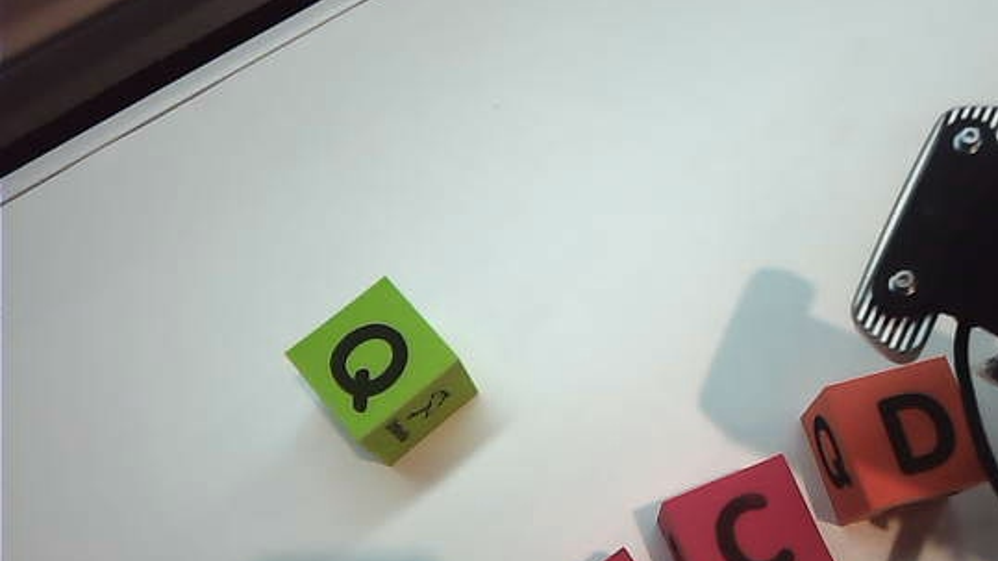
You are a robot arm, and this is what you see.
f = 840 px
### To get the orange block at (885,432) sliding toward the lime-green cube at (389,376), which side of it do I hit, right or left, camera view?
right

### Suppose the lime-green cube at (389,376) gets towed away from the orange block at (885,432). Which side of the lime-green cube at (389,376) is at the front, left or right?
left

